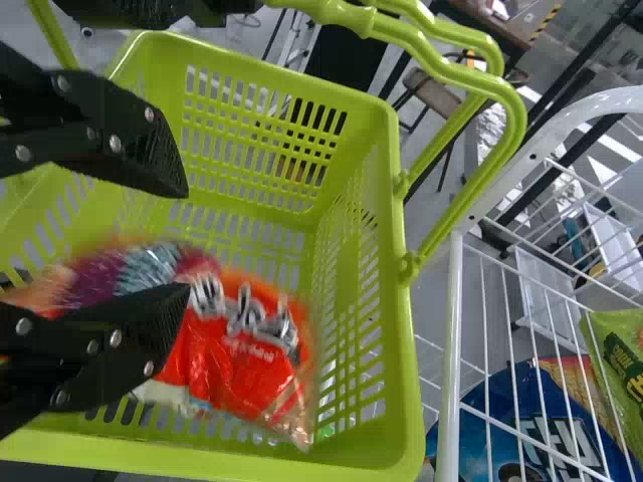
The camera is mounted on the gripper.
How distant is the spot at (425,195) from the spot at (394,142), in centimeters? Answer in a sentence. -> As the crow flies, the spot at (394,142) to the spot at (425,195) is 206.2 cm.
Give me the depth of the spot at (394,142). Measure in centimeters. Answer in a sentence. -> The depth of the spot at (394,142) is 35.0 cm.
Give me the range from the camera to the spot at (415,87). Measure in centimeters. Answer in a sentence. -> Measured from the camera, the spot at (415,87) is 199.9 cm away.
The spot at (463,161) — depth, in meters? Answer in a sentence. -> Relative to the camera, the spot at (463,161) sits at a depth of 2.839 m.
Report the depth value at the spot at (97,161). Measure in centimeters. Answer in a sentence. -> From the lens, the spot at (97,161) is about 12.2 cm away.
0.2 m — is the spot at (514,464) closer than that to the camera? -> No
